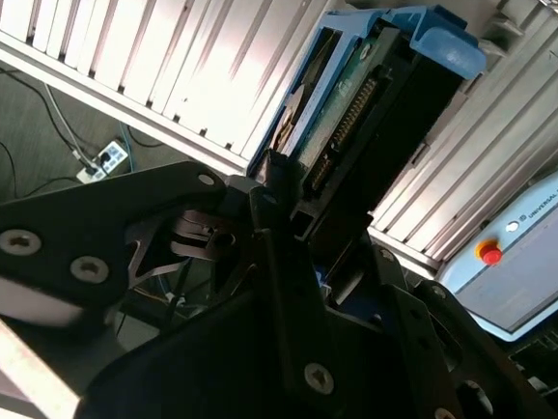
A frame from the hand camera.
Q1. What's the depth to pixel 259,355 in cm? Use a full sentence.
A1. The depth of pixel 259,355 is 7.2 centimeters.

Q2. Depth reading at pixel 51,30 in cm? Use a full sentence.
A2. Relative to the camera, pixel 51,30 sits at a depth of 47.9 centimeters.

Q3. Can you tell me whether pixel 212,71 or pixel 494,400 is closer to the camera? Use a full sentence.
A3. Depth-wise, of pixel 212,71 and pixel 494,400, the nearer is pixel 494,400.

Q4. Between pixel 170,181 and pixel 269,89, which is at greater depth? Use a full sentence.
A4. For pixel 170,181 versus pixel 269,89, the deeper object is pixel 269,89.

